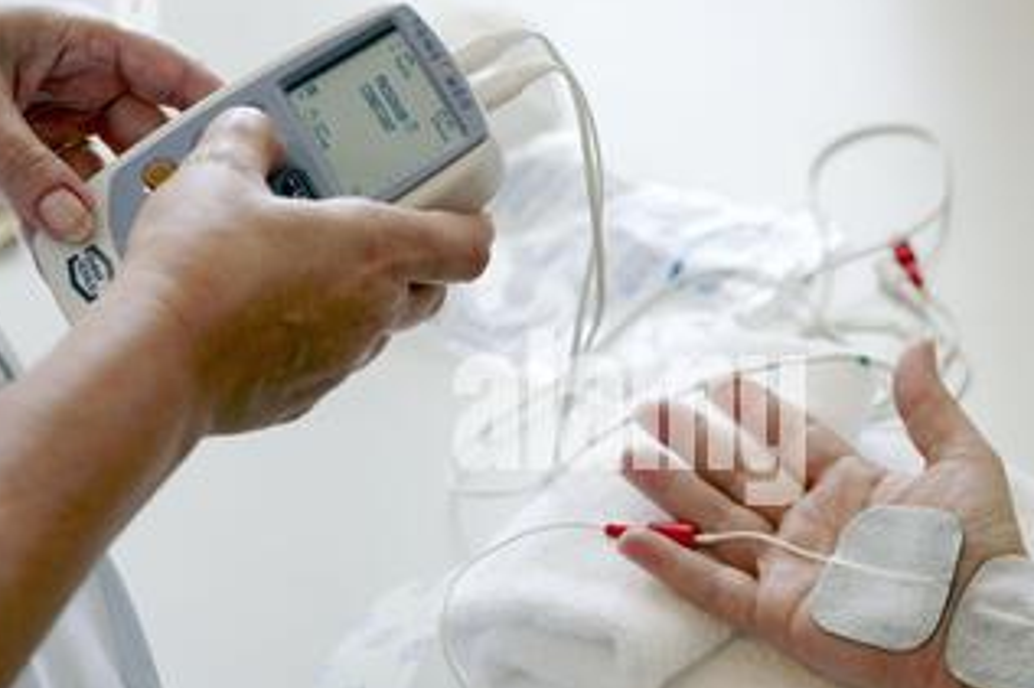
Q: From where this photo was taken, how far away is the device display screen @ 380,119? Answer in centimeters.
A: approx. 72.6cm
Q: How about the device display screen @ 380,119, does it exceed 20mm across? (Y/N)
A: Y
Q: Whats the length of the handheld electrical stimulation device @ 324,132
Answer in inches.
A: approx. 5.7in
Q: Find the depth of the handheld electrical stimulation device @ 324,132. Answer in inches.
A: approx. 28.4in
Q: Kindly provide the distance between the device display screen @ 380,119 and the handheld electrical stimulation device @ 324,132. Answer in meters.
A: approx. 0.018m
